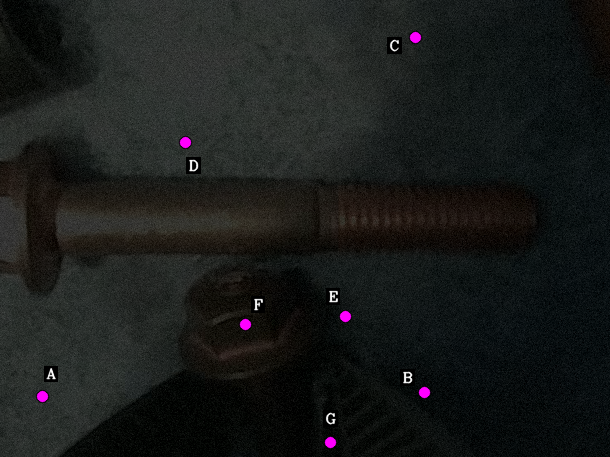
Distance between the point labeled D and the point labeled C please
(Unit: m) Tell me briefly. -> Close to 0.033 meters.
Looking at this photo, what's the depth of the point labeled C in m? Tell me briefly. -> Depth: 0.098 meters.
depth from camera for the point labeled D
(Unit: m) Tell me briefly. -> About 0.103 meters.
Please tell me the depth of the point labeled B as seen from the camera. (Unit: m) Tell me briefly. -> 0.122 meters, roughly.
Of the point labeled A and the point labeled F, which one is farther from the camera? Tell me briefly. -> That would be the point labeled A.
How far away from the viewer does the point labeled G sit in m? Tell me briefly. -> 0.107 meters.
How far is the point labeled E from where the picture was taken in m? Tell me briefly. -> About 0.115 meters.
